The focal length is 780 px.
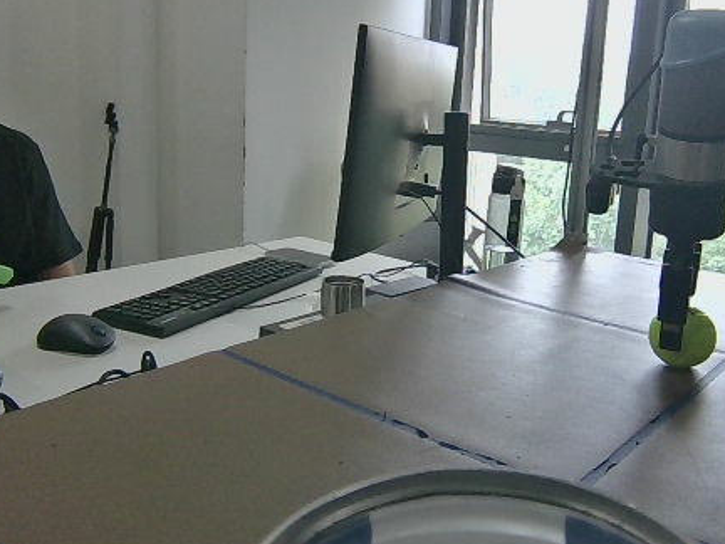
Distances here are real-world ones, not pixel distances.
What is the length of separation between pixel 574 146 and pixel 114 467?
40.46 inches

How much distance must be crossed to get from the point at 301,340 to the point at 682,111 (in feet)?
1.497

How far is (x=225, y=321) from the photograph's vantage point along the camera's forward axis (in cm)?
122.6

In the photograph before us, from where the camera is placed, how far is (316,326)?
0.910 meters

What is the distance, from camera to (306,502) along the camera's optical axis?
54.2cm

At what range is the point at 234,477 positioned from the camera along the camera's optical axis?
1.876ft

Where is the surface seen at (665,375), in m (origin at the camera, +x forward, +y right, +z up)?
(0.794, 0.312, -0.107)

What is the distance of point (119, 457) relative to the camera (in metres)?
0.595

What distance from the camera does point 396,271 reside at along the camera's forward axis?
5.113 feet

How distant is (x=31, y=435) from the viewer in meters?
0.627

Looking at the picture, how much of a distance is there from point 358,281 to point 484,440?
44.0cm

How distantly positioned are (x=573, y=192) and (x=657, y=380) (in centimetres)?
64.9

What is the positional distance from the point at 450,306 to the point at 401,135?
1.063ft

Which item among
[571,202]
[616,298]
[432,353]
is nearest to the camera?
[432,353]

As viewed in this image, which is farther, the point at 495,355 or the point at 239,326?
the point at 239,326

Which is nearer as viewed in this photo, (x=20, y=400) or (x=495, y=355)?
(x=495, y=355)

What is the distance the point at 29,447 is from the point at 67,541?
0.139m

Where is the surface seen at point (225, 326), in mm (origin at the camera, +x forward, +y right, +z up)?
(1199, -206, -82)

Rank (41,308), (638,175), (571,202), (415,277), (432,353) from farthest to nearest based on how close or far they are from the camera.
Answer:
(415,277) > (571,202) > (41,308) > (432,353) > (638,175)

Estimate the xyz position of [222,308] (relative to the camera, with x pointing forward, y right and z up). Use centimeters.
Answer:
(126.2, -22.2, -5.7)

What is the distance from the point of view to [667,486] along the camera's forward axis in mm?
574

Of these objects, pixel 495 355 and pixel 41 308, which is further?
pixel 41 308

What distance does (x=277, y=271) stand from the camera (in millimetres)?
1476
